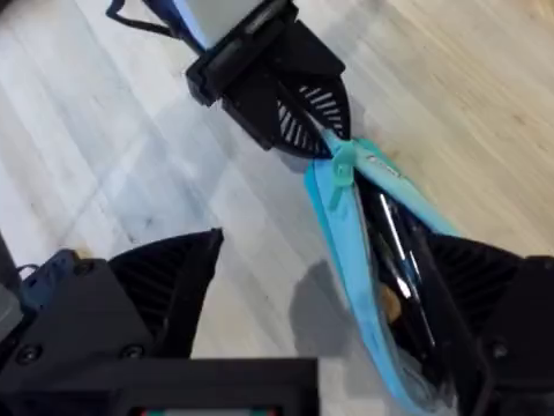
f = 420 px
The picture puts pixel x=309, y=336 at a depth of 0.390 m.
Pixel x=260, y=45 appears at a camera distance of 0.299 m.
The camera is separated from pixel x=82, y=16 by 0.544 m.
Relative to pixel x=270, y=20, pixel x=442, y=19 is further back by 0.102 m.
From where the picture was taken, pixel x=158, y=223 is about 0.460 m away.
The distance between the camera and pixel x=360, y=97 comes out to 0.415 m.
